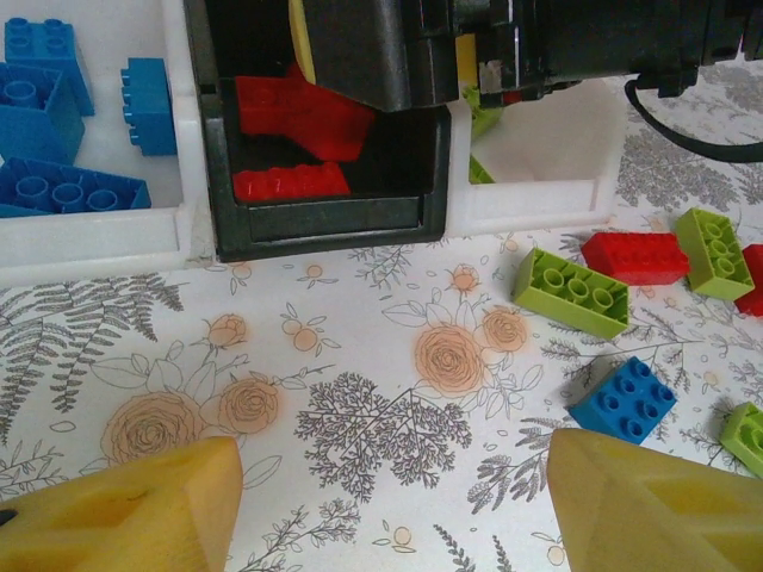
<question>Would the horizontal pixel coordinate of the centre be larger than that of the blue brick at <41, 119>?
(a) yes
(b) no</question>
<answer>(a) yes</answer>
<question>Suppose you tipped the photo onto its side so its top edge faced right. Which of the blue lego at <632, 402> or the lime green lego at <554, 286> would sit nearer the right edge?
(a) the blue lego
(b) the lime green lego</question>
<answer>(b) the lime green lego</answer>
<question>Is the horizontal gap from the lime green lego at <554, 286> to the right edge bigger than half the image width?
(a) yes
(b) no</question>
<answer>(b) no</answer>
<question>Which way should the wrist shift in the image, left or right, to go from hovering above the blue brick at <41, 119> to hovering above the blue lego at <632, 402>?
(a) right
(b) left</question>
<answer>(a) right</answer>
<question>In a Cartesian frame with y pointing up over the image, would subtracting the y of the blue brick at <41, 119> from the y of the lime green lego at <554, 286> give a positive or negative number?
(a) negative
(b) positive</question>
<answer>(a) negative</answer>
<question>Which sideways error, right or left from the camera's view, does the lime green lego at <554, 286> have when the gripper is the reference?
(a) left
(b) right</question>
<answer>(b) right</answer>
